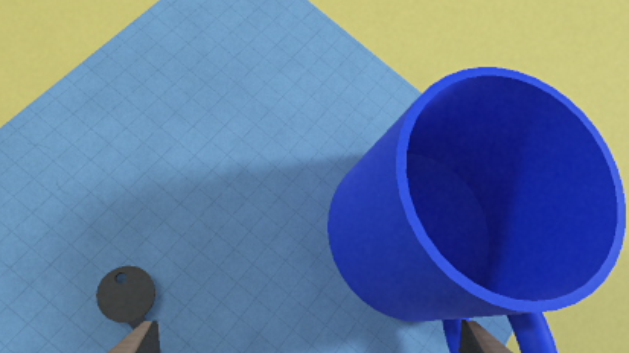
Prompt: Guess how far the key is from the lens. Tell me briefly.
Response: Seen from the camera, the key lies at a depth of 18 cm.

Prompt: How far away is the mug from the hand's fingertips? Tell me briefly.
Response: The mug sits 11 cm from the gripper's fingertips.

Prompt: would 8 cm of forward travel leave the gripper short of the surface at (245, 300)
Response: No.

